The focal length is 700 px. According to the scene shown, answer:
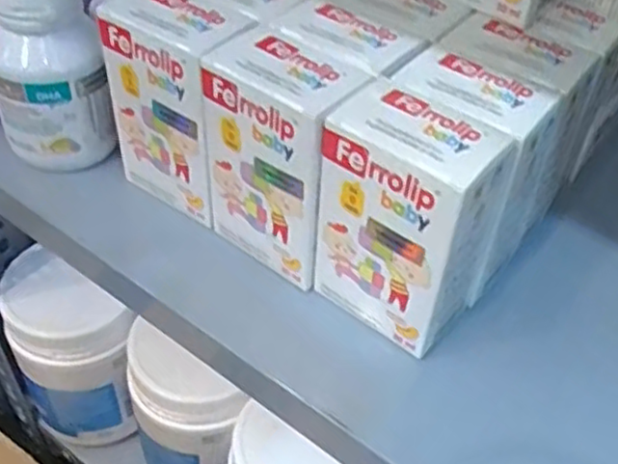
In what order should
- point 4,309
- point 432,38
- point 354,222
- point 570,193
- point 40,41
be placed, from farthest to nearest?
point 4,309 > point 570,193 > point 40,41 > point 432,38 > point 354,222

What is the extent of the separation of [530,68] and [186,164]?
149 millimetres

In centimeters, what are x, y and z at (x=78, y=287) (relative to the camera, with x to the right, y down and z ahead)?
(-15.8, 3.8, 48.4)

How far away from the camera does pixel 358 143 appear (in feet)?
0.792

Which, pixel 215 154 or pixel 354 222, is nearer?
pixel 354 222

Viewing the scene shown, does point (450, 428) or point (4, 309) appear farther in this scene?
point (4, 309)

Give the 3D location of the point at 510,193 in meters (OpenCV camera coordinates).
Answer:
(0.076, -0.014, 0.263)

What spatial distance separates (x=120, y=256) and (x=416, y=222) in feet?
0.509

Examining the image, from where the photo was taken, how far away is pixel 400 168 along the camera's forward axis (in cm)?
23.4

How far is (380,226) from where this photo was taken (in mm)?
255

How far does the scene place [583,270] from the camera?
0.328 metres

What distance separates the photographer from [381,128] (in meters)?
0.239

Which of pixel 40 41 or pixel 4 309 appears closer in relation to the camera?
pixel 40 41

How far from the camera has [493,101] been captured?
0.255m

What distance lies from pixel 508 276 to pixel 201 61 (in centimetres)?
16.4

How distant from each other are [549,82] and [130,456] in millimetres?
450

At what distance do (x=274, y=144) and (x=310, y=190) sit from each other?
2.2cm

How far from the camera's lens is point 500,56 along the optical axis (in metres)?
0.279

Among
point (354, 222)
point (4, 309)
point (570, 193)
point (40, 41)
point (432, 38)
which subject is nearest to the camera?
point (354, 222)

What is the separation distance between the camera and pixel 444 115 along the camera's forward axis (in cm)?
24.6

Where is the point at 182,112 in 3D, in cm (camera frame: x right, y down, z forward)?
(-5.2, -4.9, 29.1)

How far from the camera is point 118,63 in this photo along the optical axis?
30.1cm

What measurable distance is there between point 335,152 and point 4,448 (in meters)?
0.432
